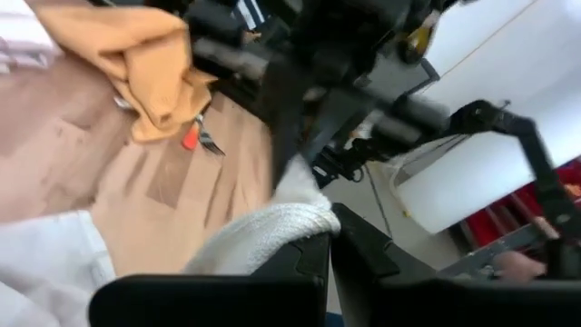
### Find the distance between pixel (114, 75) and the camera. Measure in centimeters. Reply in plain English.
The depth of pixel (114, 75) is 43.8 centimeters.

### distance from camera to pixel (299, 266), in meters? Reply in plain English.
Pixel (299, 266) lies at roughly 0.061 meters from the camera.

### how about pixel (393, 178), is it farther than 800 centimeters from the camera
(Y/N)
N

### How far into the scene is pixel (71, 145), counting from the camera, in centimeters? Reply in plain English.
The distance between the lens and pixel (71, 145) is 35.2 centimeters.

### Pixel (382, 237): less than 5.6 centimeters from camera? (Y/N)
N

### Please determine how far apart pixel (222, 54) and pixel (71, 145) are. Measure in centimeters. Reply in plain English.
As the crow flies, pixel (222, 54) to pixel (71, 145) is 27.3 centimeters.

